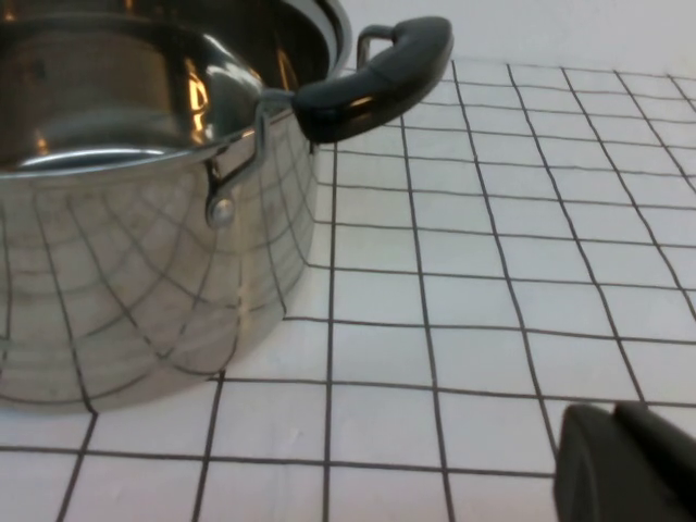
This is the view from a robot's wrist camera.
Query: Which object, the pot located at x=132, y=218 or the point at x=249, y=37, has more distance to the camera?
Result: the point at x=249, y=37
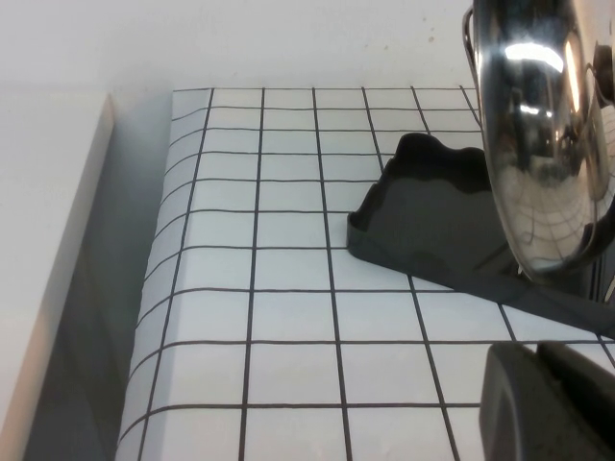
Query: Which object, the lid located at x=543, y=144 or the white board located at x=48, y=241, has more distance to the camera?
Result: the white board
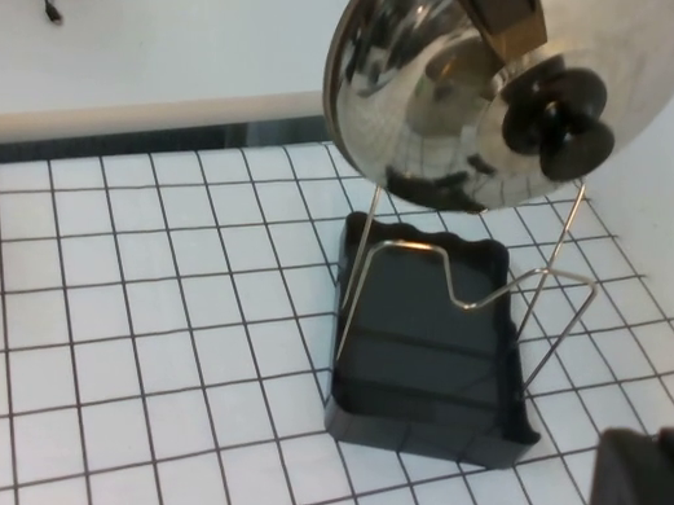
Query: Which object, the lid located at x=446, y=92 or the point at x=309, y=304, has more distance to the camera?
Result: the point at x=309, y=304
